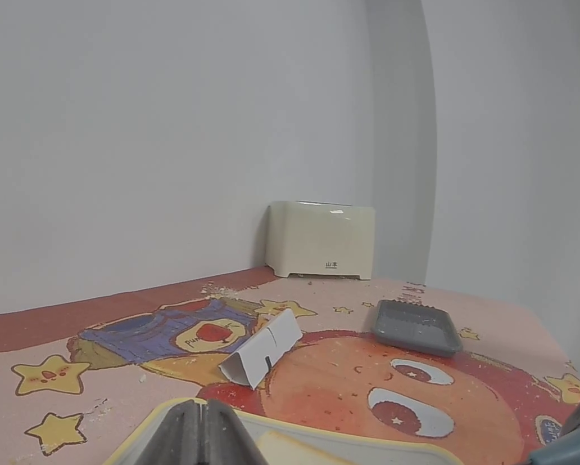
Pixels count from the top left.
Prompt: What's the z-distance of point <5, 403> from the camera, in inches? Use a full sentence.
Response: Looking through the camera, point <5, 403> is about 4.3 in away.

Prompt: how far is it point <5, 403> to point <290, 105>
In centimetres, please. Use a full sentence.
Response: Measured point to point, point <5, 403> and point <290, 105> are 81.1 cm apart.

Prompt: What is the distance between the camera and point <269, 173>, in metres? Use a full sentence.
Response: From the lens, point <269, 173> is about 0.696 m away.

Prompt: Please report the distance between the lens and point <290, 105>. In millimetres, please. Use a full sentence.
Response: Along the camera's viewing axis, point <290, 105> is 759 mm out.

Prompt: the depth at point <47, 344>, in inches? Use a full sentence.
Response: The z-distance from the camera to point <47, 344> is 7.7 in.

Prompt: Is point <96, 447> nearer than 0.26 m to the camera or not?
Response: Yes

